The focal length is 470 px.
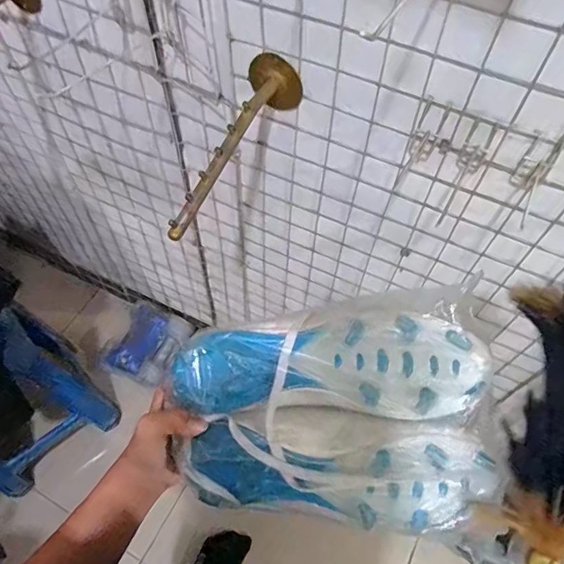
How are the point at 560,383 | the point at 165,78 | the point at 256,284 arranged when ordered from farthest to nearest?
the point at 256,284 → the point at 165,78 → the point at 560,383

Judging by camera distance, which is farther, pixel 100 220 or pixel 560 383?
pixel 100 220

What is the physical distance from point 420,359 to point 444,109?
30.6 cm

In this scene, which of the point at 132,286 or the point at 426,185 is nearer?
the point at 426,185

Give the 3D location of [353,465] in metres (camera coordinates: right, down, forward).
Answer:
(0.057, 0.146, 0.371)

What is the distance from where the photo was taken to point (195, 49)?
61.0 centimetres

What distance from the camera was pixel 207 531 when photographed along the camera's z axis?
120.3cm

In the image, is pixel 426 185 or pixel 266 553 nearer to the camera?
pixel 426 185

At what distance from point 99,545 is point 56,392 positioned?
98.6cm

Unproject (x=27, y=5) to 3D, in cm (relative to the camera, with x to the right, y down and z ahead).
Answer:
(-37.6, -40.7, 69.0)

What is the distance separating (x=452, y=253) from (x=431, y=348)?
1.225 feet

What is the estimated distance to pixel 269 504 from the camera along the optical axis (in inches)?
14.95

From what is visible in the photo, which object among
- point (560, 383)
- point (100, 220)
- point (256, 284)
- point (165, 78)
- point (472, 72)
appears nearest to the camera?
point (560, 383)

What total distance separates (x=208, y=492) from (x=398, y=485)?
0.503ft

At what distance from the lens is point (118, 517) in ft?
1.260

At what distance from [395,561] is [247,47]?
121.6cm

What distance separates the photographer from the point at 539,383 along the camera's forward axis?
34.9cm

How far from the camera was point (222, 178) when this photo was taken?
0.799 meters

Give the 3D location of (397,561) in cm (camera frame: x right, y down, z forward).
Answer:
(29.4, 71.2, 118.0)

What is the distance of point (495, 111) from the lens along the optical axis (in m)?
0.493

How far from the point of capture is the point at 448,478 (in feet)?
1.197

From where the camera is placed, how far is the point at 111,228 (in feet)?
3.814

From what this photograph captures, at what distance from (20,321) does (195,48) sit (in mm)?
877
